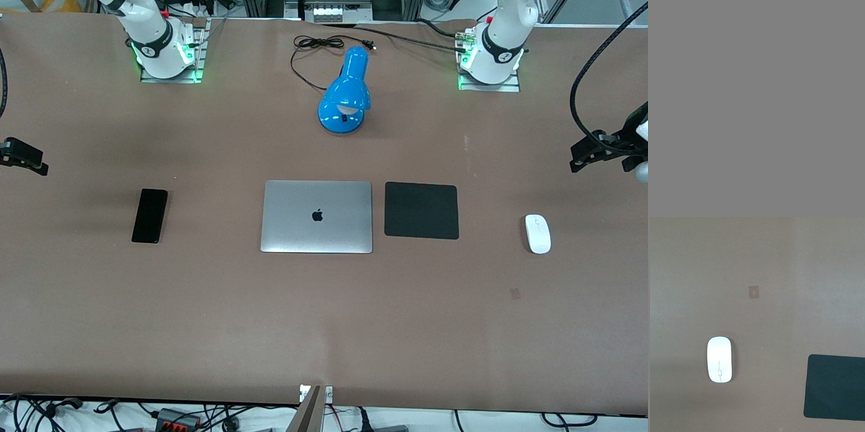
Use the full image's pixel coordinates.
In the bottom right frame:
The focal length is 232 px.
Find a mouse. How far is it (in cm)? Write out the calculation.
Position in the image: (719, 359)
Edges: (719, 336), (719, 382)
Size in the image = 382 - 336 = 46 px
Actual size ≈ 11.3 cm
Distance = focal length · actual size / size in the image = 232 · 11.3 / 46 = 57.0 cm
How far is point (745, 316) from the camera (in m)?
0.56
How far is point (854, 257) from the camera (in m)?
0.54
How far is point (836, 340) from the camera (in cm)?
56.5
